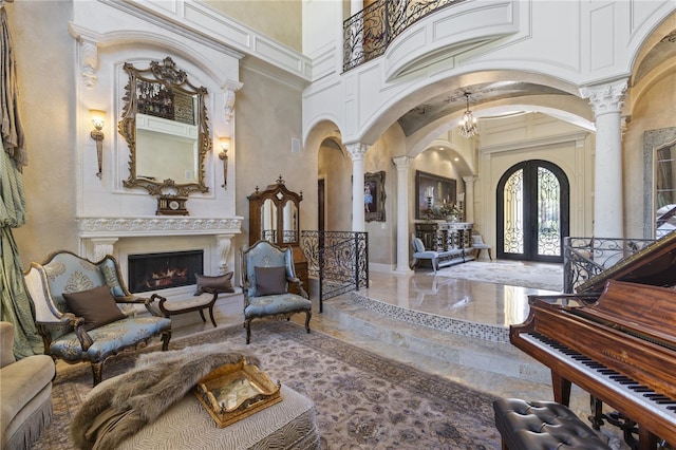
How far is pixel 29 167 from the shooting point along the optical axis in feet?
11.7

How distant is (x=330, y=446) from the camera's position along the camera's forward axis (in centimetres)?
192

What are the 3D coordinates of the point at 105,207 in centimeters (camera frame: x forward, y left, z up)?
(406, 310, 23)

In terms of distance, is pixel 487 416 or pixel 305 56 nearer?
pixel 487 416

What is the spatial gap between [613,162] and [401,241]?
13.3 ft

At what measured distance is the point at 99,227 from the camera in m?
3.89

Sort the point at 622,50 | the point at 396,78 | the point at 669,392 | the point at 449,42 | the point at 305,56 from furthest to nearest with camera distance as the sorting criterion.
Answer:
the point at 305,56 > the point at 396,78 > the point at 449,42 > the point at 622,50 > the point at 669,392

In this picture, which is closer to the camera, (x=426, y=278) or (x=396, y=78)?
(x=396, y=78)

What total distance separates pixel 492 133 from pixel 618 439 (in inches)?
347

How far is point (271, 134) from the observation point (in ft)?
19.5

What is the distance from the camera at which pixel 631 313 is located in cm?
155

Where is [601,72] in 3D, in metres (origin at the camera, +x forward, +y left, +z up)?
(3.18, -2.75, 1.59)

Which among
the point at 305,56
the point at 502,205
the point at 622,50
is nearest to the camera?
the point at 622,50

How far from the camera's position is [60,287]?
118 inches

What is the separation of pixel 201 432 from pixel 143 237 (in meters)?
3.74

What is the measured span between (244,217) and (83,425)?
4236 mm

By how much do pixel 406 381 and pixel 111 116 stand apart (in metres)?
4.87

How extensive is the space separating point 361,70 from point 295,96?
167cm

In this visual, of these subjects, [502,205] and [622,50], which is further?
[502,205]

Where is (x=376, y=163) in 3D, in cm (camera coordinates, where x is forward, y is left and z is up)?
(762, -96, 155)

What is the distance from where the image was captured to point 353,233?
534 centimetres

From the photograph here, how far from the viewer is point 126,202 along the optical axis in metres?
4.23

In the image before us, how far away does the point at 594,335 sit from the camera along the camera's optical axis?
4.84ft
